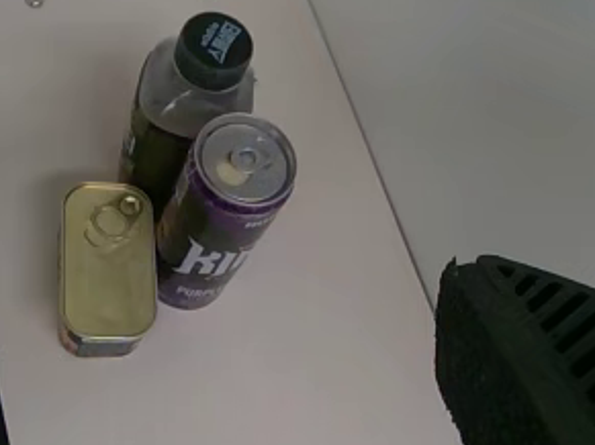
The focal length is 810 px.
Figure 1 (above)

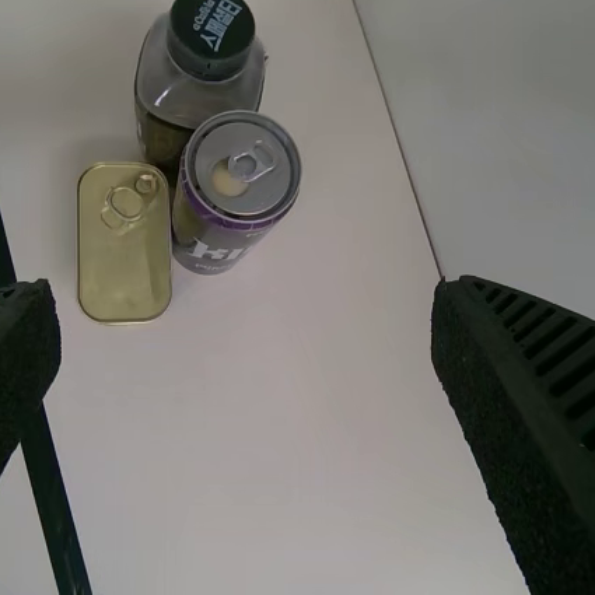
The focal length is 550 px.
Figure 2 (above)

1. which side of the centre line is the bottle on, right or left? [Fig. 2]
left
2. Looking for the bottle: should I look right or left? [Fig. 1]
left
